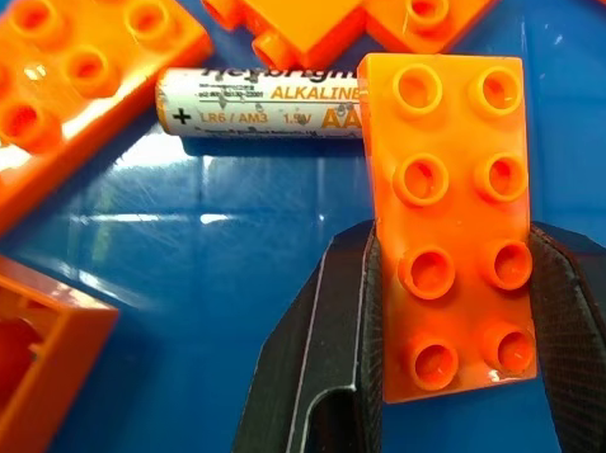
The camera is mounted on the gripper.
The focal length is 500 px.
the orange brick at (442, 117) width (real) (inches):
1
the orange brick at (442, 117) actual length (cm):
6
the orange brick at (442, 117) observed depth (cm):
9
